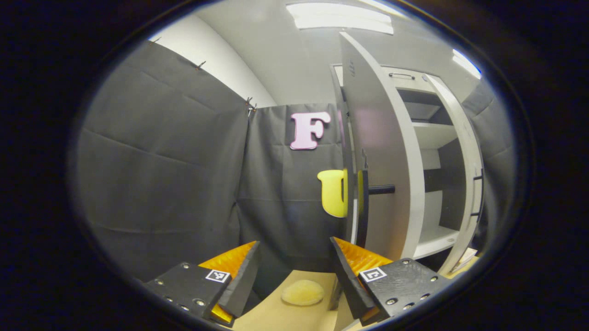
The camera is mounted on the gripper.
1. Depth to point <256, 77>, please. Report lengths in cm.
About 196.3 centimetres.
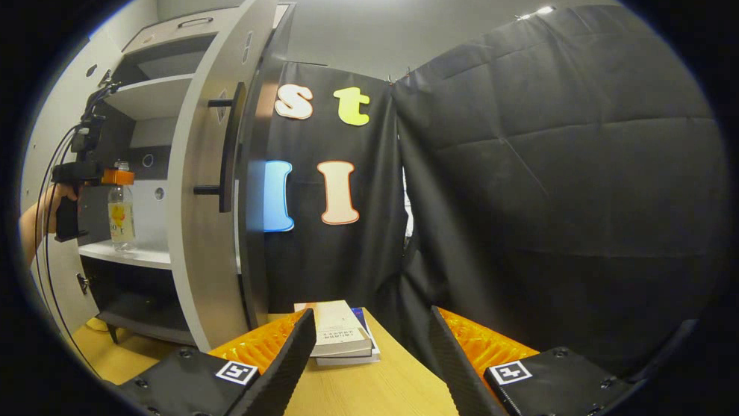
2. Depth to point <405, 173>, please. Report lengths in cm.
About 114.5 centimetres.
